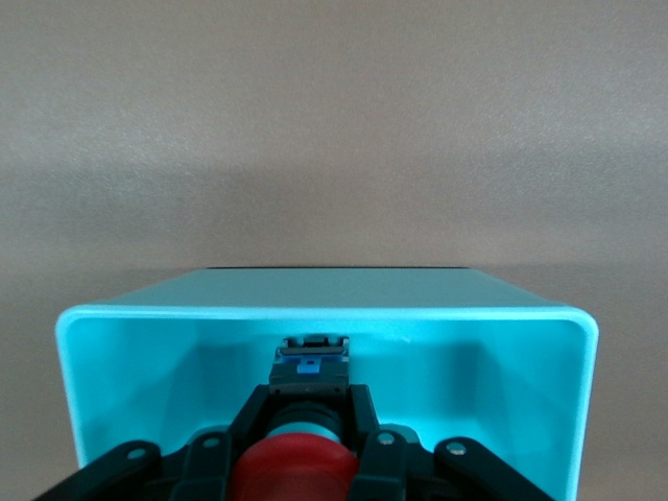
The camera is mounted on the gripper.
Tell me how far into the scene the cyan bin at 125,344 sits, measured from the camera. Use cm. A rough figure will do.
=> Around 13 centimetres.
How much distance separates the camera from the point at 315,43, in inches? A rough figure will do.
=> Estimated at 6 inches.
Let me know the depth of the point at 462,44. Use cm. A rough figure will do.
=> 15 centimetres, roughly.
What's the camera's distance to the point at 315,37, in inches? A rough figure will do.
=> The depth is 6 inches.
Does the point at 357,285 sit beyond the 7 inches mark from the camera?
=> No
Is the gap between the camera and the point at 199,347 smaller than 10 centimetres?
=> No
